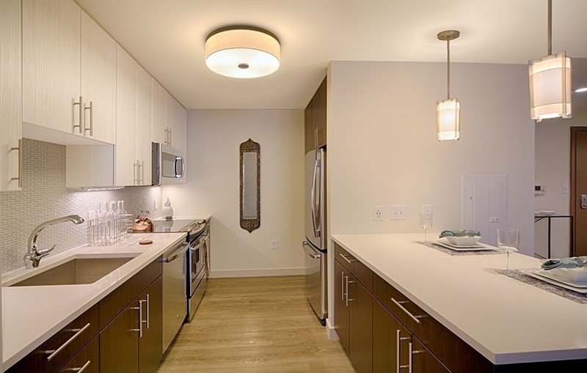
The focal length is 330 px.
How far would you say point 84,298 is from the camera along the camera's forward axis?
4.28 ft

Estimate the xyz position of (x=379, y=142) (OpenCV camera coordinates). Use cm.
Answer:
(71, -36, 270)

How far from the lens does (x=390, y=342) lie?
157 cm

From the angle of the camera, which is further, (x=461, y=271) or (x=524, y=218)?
(x=524, y=218)

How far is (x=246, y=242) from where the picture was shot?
4.55m

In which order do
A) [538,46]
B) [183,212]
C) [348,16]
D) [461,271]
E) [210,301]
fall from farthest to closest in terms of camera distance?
[183,212] → [210,301] → [538,46] → [348,16] → [461,271]

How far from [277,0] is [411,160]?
1.62 meters

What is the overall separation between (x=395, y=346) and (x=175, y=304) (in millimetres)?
1835

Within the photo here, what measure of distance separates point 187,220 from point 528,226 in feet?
10.9

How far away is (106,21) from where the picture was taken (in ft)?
6.53

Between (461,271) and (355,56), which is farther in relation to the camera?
(355,56)

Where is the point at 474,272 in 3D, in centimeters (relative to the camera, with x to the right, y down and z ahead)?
(86, 41, 156)

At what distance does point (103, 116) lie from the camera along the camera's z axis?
6.80 feet

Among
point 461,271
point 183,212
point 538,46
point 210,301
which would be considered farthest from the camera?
point 183,212

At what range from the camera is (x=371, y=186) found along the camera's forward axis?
2695mm

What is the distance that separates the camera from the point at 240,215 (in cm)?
453

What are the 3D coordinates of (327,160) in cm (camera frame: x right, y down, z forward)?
(29, -22, 280)

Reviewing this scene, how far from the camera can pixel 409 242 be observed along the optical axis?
234cm

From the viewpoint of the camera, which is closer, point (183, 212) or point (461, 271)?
point (461, 271)

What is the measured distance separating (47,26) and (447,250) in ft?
7.94

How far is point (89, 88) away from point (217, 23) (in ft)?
2.78

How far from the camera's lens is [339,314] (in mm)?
2578

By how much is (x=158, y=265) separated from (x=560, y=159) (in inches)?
207
